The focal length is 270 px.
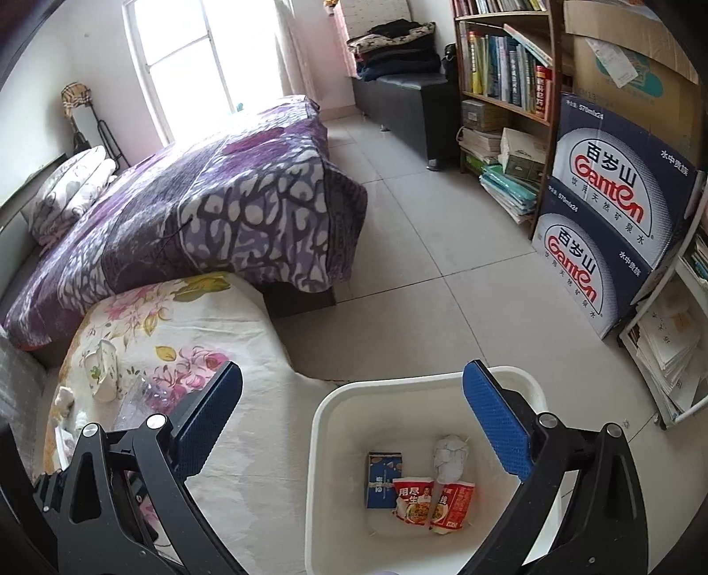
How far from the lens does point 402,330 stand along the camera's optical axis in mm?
591

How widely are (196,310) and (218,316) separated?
4.0 centimetres

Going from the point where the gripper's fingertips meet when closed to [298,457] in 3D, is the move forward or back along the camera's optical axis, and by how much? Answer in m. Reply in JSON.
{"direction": "forward", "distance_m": 0.089}

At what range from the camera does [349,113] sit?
6.560 feet

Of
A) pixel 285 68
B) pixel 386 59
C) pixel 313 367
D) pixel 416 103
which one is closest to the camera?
pixel 313 367

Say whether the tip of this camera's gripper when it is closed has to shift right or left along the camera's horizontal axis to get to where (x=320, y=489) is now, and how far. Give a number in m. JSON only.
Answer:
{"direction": "left", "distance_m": 0.031}

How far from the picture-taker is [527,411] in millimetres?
70

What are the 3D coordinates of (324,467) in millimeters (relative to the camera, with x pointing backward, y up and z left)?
(-210, -163, 27)

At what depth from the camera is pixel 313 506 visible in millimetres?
176

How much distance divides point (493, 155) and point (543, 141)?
0.201 m

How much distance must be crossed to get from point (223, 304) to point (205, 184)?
0.271m

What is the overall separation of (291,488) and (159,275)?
0.473 meters

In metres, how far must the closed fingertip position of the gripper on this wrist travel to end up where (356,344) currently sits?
0.463

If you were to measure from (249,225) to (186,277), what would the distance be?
7.21 inches

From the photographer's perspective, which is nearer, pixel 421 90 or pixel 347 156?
pixel 421 90

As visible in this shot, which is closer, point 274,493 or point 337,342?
point 274,493

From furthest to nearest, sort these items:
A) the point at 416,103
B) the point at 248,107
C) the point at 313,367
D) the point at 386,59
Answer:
1. the point at 248,107
2. the point at 386,59
3. the point at 416,103
4. the point at 313,367

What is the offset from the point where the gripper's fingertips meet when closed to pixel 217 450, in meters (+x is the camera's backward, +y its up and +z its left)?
(-0.091, -0.131, 0.143)

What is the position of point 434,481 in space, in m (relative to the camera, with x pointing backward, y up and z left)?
(-0.355, -0.318, -0.133)

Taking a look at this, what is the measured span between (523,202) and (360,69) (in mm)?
1341

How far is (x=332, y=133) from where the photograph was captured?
1692mm

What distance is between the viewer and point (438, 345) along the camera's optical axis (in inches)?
21.65

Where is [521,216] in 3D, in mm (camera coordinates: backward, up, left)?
(-672, 214, -489)

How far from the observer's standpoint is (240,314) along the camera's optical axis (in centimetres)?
37.9

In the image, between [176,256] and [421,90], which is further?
[421,90]

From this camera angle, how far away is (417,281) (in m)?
0.675

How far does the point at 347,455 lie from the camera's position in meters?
0.299
